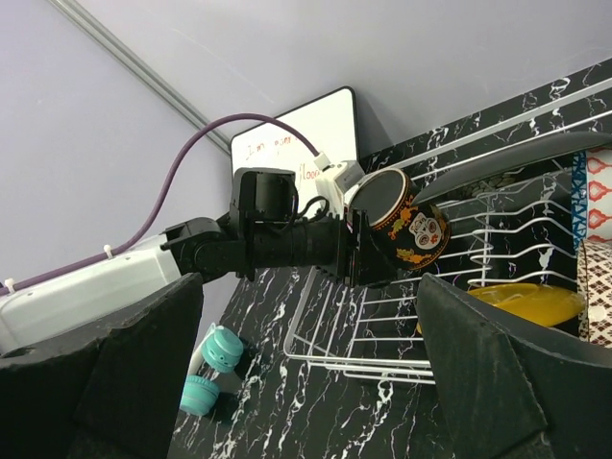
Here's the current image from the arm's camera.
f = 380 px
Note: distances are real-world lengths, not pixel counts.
Query: Let me check the distance from the spot at pixel (207, 341) to the spot at pixel (570, 248).
Result: 0.624m.
Query: Are the camera and the spot at pixel (570, 248) separated by more than 0.2m? (yes/no)
Result: Yes.
Query: what depth is the spot at pixel (190, 387) at
Result: 0.701m.
Query: What's the camera depth reading for the spot at pixel (486, 202)?
Result: 0.550m.
